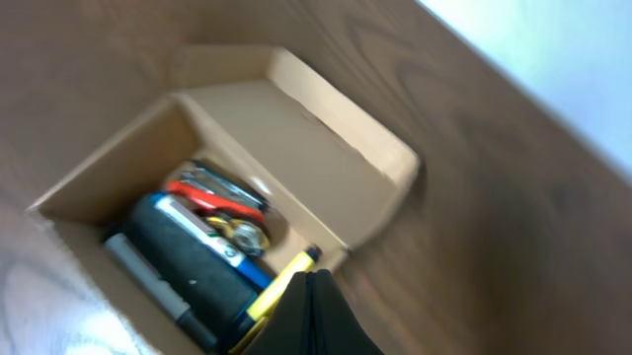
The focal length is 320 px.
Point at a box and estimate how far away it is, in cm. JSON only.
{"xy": [253, 114], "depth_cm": 29.9}
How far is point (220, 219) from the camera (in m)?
0.305
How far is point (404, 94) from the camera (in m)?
0.406
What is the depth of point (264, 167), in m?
0.254
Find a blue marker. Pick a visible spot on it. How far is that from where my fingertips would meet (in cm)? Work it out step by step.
Where the fingertips would meet: at (312, 293), depth: about 9.5 cm
Blue marker: at (165, 202), depth: about 29.5 cm
Forward = object depth - fingertip depth = 29.5 - 9.5 = 20.0 cm
Right of the fingertips: about -13.6 cm
Down from the fingertips: about -1.0 cm
Total distance = sqrt(forward^2 + right^2 + down^2) = sqrt(20.0^2 + (-13.6)^2 + (-1.0)^2) = 24.2 cm
